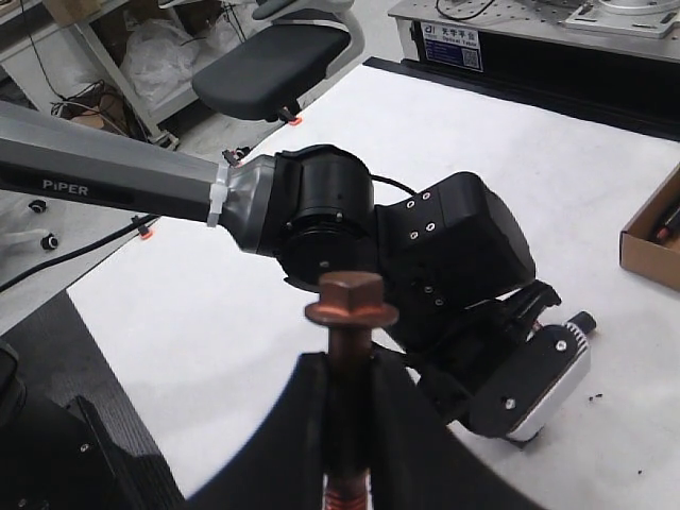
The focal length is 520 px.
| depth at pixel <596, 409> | 41.4 cm |
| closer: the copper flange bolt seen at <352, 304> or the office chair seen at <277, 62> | the copper flange bolt |
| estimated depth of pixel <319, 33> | 167.1 cm |
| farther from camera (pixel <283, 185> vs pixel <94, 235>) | pixel <94, 235> |
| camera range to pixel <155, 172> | 29.3 cm |
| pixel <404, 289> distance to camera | 29.1 cm |
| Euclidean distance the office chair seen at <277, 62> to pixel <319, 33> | 17.0 cm |
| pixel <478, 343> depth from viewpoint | 30.5 cm |
